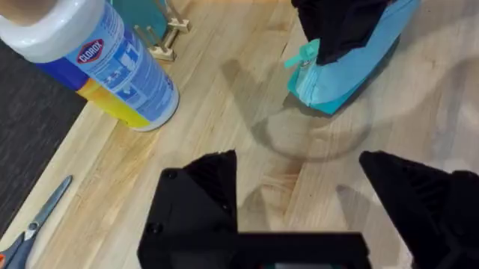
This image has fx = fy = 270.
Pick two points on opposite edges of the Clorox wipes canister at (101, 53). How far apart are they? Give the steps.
Actual size ≈ 20.9 cm
Endpoints: (44, 16), (177, 104)
Size in pixels = √((177 − 44)² + (104 − 16)²) = 159 px
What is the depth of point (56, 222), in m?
0.427
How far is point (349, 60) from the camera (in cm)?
32.5
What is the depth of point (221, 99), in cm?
43.7
